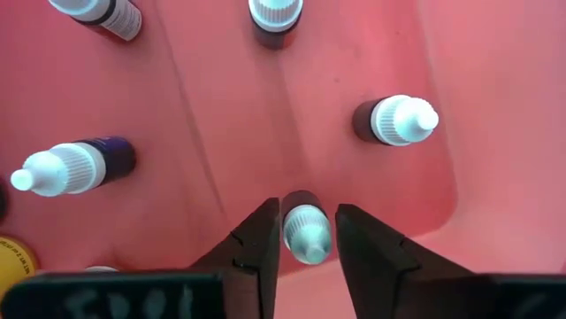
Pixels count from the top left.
Of two statements, 'the tray seen at 495,106 is left of the centre' and 'the tray seen at 495,106 is right of the centre', which is true, the second or the first?

the second

If you stood behind the camera looking the way it points, which hand would be on the side of the tray seen at 495,106: right or left?

right

